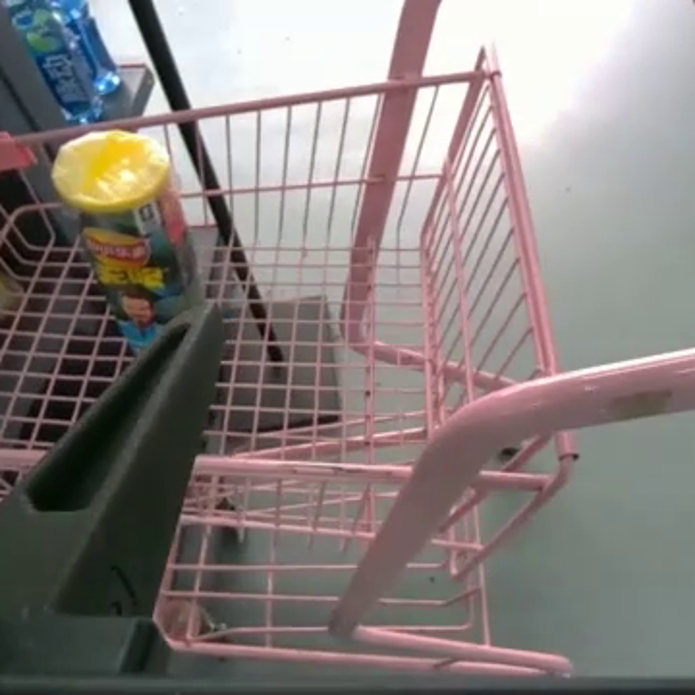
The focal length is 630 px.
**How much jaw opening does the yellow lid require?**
Somewhere near 64 millimeters.

